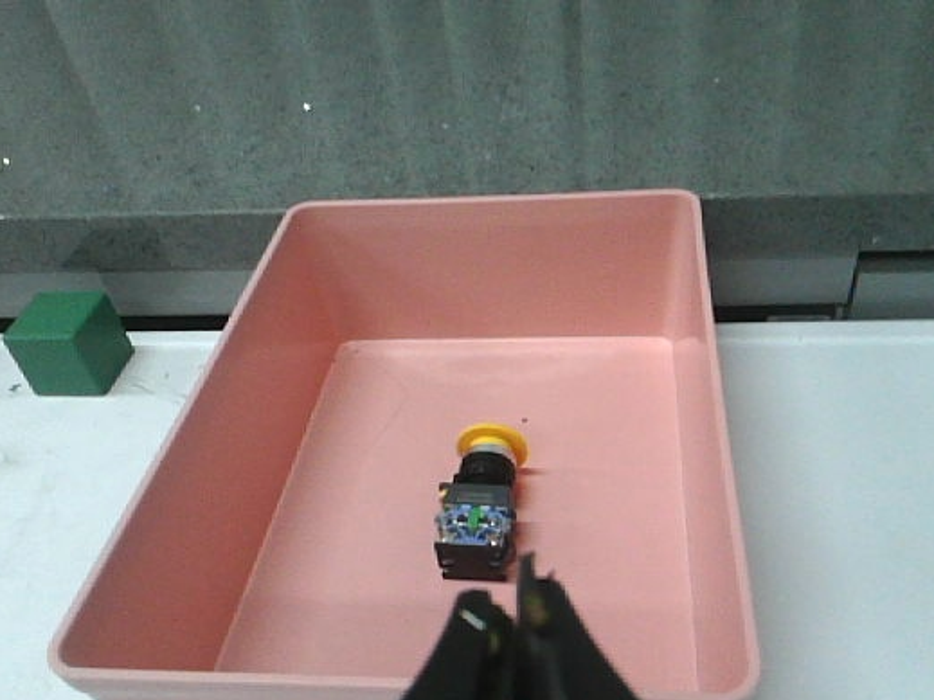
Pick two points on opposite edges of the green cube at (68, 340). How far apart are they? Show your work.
True size ~ 6.6 cm
Opposite edges: (68, 292), (68, 394)
Size in pixels = 394 - 292 = 102 px
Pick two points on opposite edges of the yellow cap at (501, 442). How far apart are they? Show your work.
True size ~ 3.6 cm
Opposite edges: (460, 435), (526, 447)
Size in pixels = sqrt((526 - 460)**2 + (447 - 435)**2) = 67 px
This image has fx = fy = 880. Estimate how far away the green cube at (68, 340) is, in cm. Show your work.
Distance from the camera = focal length * true size / size in pixels = 880 * 6.6 / 102 = 56.9 cm
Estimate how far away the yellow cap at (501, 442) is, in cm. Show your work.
Distance from the camera = focal length * true size / size in pixels = 880 * 3.6 / 67 = 47.3 cm
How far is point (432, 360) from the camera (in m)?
0.568
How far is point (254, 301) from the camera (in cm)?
46.9
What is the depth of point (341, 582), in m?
0.446
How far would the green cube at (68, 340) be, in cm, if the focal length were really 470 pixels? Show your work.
Distance from the camera = focal length * true size / size in pixels = 470 * 6.6 / 102 = 30.4 cm
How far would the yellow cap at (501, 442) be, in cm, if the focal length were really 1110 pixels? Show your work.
Distance from the camera = focal length * true size / size in pixels = 1110 * 3.6 / 67 = 59.6 cm
